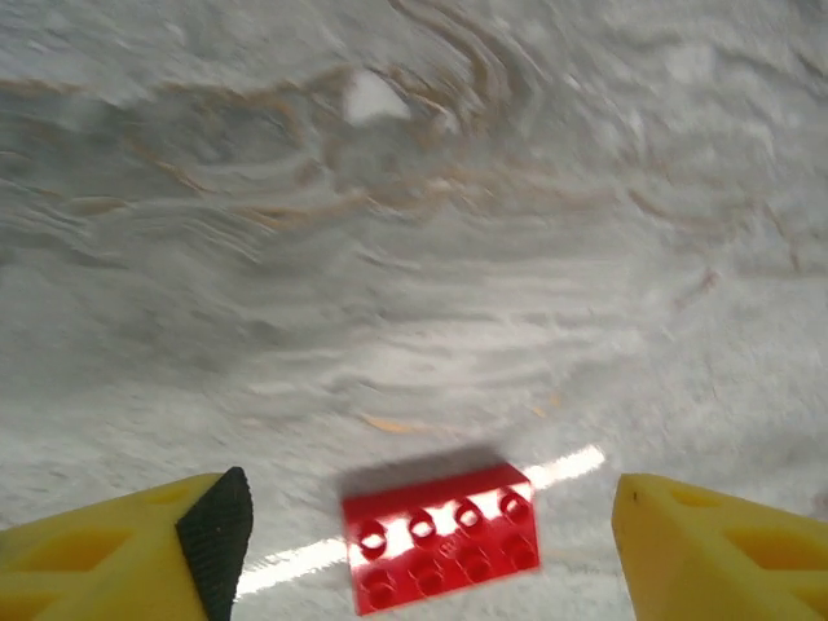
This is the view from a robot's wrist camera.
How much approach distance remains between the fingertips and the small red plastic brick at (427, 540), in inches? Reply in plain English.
Depth-wise, along the approach, the small red plastic brick at (427, 540) lies in front of the fingers by 1.8 in.
